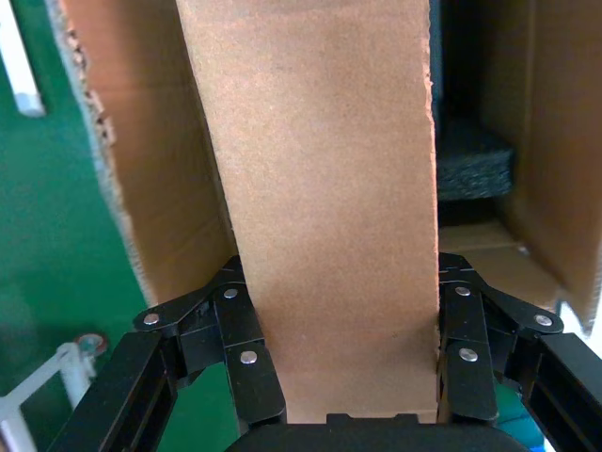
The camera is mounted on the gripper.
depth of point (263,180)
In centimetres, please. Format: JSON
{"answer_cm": 10}
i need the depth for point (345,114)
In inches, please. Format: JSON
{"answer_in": 4}
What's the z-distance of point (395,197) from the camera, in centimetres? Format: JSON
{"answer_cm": 10}
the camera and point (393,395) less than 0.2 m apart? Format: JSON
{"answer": true}
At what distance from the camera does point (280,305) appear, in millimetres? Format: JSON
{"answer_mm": 117}
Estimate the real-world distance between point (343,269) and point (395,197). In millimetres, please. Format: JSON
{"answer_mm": 25}
